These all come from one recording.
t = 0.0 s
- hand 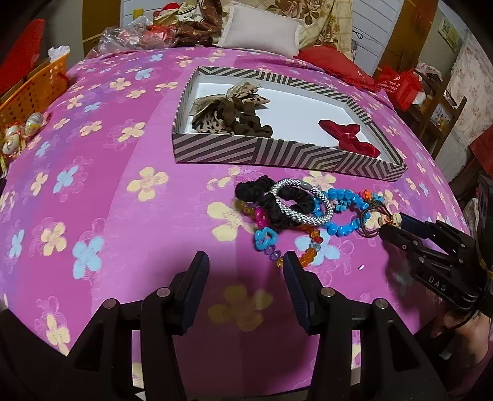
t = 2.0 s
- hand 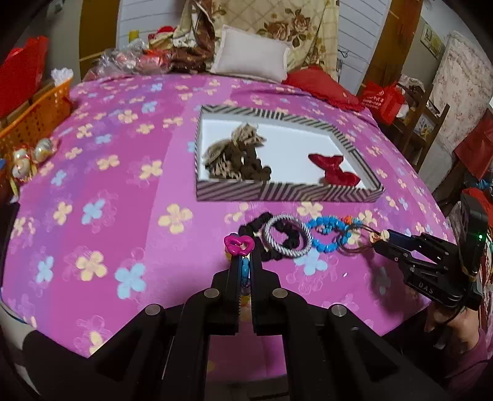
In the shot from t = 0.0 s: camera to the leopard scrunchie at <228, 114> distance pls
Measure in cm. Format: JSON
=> {"answer_cm": 19.0}
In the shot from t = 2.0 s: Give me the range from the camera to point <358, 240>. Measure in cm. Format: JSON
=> {"answer_cm": 24.4}
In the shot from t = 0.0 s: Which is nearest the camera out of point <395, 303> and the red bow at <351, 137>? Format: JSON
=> {"answer": "point <395, 303>"}
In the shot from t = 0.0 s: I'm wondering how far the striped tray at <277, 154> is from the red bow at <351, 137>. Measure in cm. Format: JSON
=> {"answer_cm": 15.1}
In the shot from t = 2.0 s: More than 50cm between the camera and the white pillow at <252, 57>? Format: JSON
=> {"answer": true}
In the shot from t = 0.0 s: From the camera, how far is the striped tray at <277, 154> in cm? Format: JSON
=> {"answer_cm": 18.0}
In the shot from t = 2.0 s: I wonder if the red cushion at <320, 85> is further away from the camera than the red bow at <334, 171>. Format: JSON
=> {"answer": true}
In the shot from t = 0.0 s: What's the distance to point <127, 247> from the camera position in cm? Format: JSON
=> {"answer_cm": 12.6}
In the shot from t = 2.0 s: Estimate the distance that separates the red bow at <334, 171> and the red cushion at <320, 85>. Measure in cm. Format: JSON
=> {"answer_cm": 68.4}
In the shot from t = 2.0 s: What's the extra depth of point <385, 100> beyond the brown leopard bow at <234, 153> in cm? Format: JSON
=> {"answer_cm": 62.0}
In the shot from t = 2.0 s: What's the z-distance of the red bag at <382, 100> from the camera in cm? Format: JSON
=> {"answer_cm": 89.5}
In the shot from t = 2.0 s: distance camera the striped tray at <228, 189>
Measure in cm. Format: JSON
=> {"answer_cm": 22.2}
